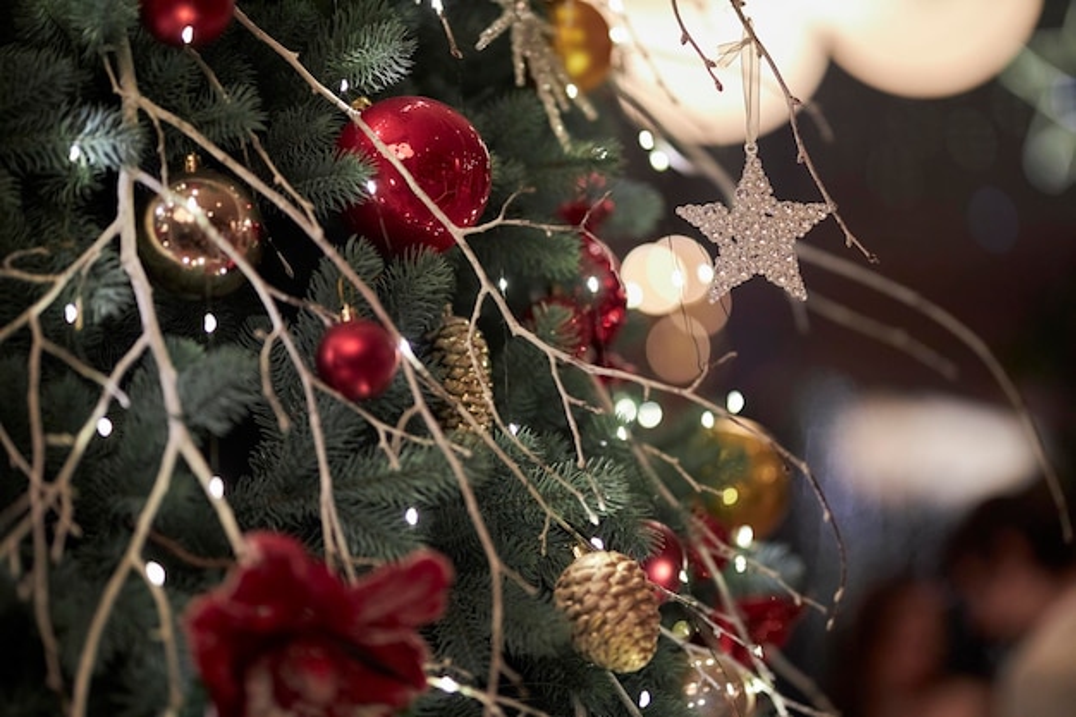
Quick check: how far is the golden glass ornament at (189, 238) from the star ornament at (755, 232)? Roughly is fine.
316 mm

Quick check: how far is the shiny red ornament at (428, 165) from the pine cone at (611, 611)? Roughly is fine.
253 mm

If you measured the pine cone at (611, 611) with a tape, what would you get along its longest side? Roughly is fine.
65 mm

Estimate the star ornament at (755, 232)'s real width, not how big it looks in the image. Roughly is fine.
87 mm

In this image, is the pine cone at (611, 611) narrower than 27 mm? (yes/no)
No

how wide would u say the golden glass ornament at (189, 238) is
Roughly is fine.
63 mm

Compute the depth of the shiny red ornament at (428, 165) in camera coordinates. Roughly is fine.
923 mm

